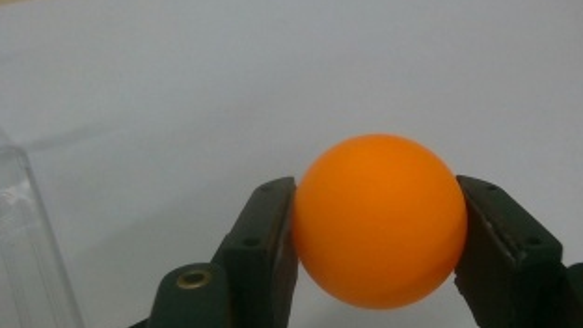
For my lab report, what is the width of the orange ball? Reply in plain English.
0.036 m

